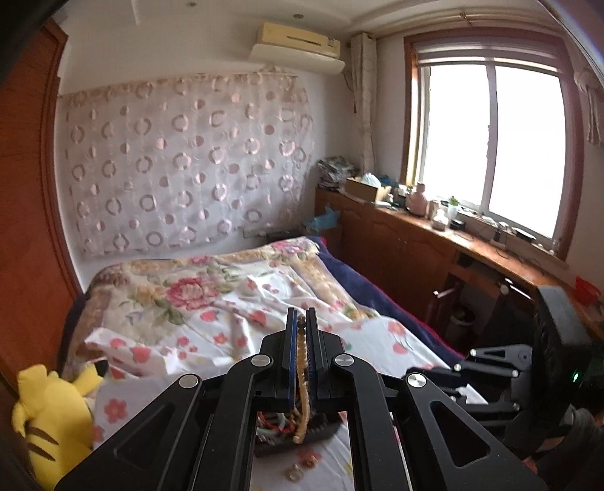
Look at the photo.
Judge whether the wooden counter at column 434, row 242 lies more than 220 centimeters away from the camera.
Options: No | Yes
No

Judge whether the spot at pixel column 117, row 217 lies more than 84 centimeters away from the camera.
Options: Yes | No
Yes

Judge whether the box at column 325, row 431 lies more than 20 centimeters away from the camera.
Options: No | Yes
Yes

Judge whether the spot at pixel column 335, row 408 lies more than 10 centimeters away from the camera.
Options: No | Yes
No

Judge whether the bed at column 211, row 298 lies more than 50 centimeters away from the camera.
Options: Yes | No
Yes

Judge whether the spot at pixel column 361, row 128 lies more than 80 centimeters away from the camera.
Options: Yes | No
Yes

